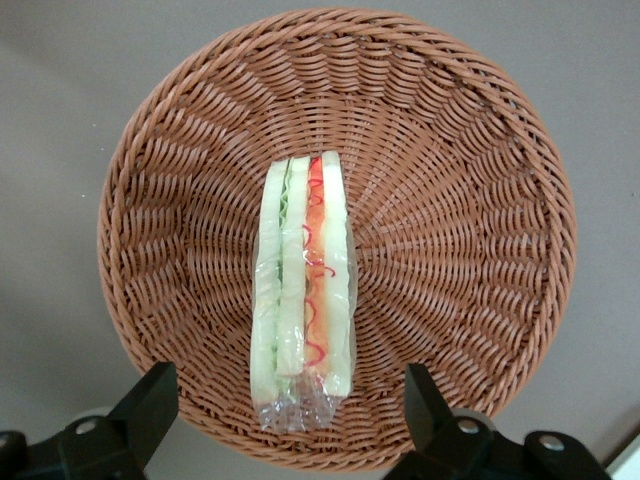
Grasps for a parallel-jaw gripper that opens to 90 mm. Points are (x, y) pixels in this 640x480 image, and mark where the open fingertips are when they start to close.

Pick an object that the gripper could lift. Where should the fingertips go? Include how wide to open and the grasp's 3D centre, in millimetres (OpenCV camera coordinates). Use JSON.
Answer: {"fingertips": [[239, 310], [370, 324]], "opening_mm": 68, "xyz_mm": [-9, 37, 199]}

